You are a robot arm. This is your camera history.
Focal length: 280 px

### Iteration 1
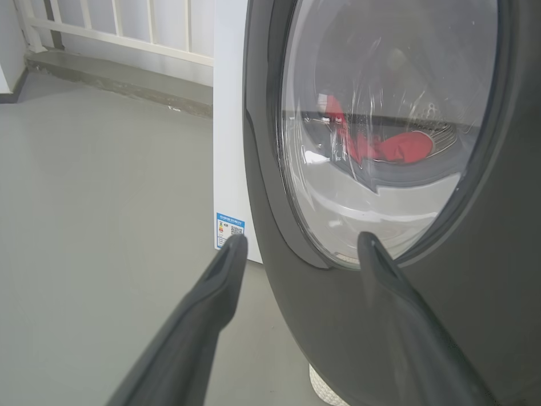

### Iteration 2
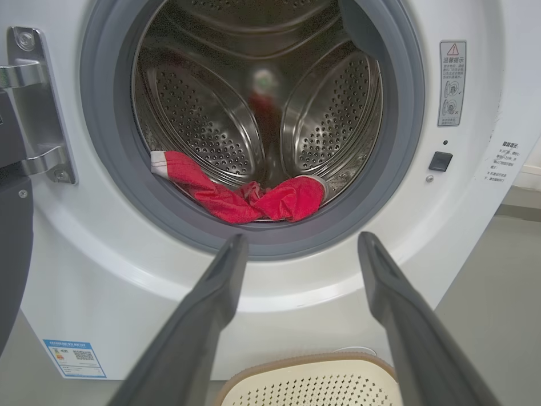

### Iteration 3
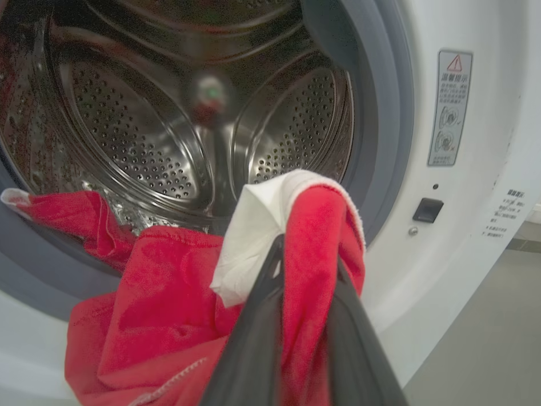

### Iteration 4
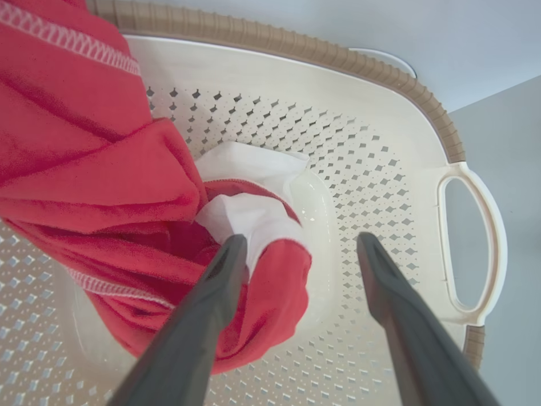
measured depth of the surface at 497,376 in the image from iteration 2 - 576 millimeters
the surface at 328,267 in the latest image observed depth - 302 millimeters
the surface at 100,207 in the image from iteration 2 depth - 321 millimeters
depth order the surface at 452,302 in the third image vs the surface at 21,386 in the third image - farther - the surface at 21,386 in the third image
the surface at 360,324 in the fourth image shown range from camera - 240 millimeters
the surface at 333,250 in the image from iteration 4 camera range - 304 millimeters
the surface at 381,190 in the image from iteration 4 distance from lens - 247 millimeters
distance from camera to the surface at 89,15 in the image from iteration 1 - 1219 millimeters
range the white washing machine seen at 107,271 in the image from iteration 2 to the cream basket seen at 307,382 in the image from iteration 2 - 338 millimeters
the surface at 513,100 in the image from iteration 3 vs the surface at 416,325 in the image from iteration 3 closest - the surface at 513,100 in the image from iteration 3
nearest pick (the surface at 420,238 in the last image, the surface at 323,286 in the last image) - the surface at 420,238 in the last image
